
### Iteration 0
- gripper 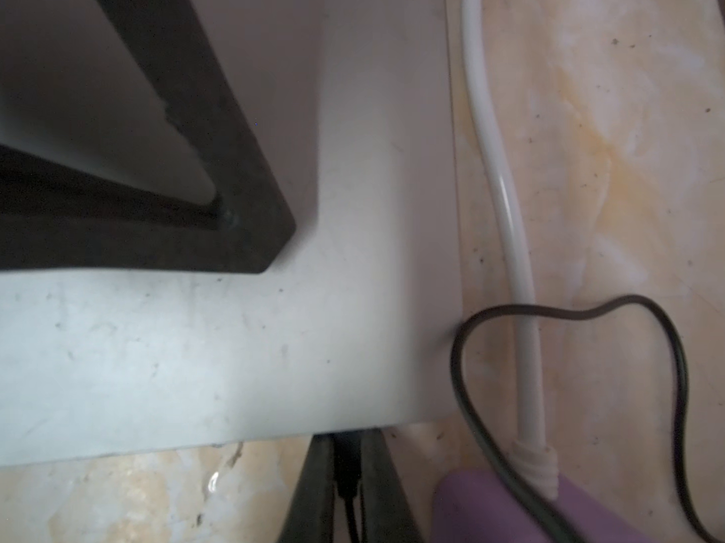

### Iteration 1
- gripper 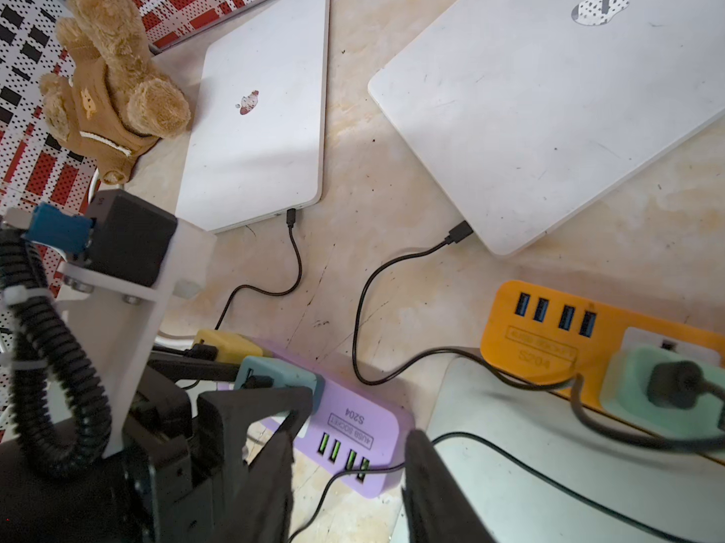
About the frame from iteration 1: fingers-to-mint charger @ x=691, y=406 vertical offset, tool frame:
0.002 meters up.
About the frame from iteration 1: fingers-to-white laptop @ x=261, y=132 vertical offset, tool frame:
0.049 meters up.
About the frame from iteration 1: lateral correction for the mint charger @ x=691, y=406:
Right.
